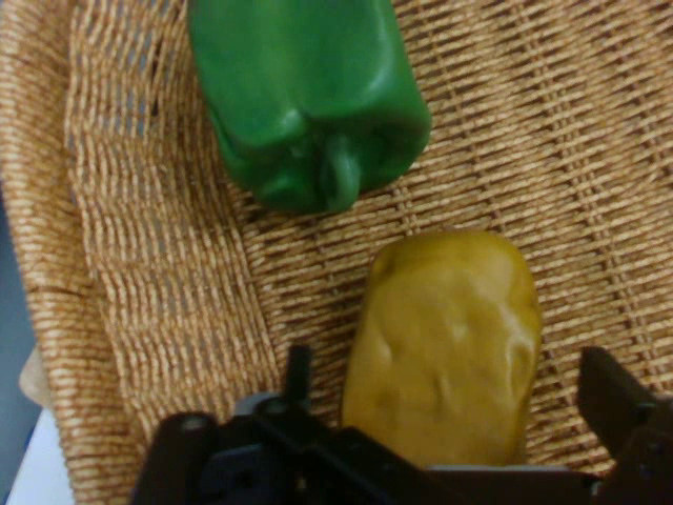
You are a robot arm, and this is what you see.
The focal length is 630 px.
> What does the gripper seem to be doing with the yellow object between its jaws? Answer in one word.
Grasping
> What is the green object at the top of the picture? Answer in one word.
Pepper
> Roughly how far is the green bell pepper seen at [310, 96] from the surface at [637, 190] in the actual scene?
Around 121 mm.
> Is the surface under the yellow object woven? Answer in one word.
Yes
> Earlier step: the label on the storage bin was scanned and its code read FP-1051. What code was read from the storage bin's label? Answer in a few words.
FP-1051
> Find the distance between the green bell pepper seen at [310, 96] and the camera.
Around 176 mm.
